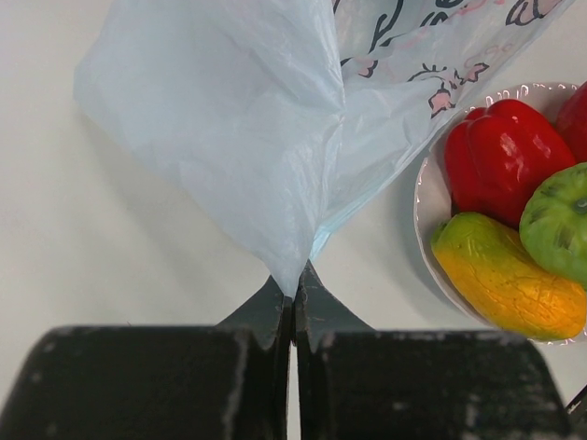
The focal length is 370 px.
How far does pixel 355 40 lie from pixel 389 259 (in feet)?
0.627

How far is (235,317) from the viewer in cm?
8.9

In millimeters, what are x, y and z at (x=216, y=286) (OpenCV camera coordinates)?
(-70, 61, 334)

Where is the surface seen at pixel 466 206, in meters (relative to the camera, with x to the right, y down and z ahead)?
(0.133, -0.010, 0.277)

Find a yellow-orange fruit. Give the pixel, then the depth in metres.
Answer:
(510, 276), 0.234 metres

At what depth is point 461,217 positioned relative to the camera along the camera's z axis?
25.8 cm

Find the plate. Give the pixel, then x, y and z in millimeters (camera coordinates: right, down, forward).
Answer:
(427, 210), at (108, -8, 291)

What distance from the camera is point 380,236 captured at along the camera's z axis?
1.077 feet

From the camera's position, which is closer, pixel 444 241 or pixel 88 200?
pixel 444 241

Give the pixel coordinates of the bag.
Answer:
(249, 117)

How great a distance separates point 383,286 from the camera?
324 mm

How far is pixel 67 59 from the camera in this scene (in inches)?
14.33

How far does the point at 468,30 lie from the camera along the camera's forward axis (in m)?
0.262

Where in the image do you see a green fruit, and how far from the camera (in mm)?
(566,220), 195 mm

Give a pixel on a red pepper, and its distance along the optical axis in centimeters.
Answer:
(500, 154), 24.3 centimeters

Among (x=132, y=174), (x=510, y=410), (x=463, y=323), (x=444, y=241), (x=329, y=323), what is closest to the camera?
(x=510, y=410)

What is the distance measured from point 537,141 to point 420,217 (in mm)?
94

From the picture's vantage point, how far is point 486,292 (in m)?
0.243

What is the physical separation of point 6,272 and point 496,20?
0.472 meters

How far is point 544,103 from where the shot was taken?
0.968ft

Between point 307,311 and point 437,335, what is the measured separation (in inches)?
2.25
